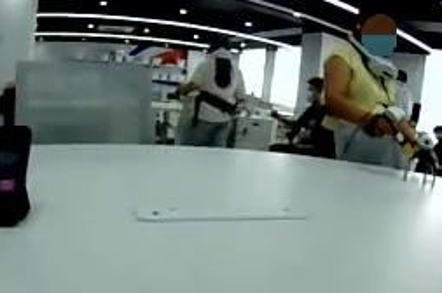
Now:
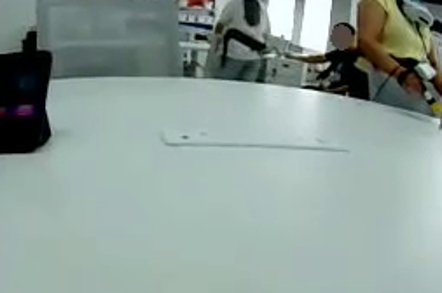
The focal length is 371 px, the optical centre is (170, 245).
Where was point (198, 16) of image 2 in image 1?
[170, 74]
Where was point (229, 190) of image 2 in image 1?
[198, 267]
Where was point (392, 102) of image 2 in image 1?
[358, 157]
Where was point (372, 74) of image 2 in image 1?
[339, 131]
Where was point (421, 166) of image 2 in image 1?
[385, 225]
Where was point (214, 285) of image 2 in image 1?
out of view
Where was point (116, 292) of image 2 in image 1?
out of view
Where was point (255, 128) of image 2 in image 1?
[224, 198]
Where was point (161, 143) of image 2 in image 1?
[134, 218]
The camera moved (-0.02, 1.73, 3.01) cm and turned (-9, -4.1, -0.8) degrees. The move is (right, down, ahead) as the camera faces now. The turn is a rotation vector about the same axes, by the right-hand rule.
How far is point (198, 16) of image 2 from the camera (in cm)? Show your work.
Same point in image 1: (170, 74)
Lens distortion: too large to triangulate
Depth ≈ 517.5 cm
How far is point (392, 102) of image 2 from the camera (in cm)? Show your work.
Same point in image 1: (358, 157)
Lens distortion: too large to triangulate
Depth ≈ 126.6 cm
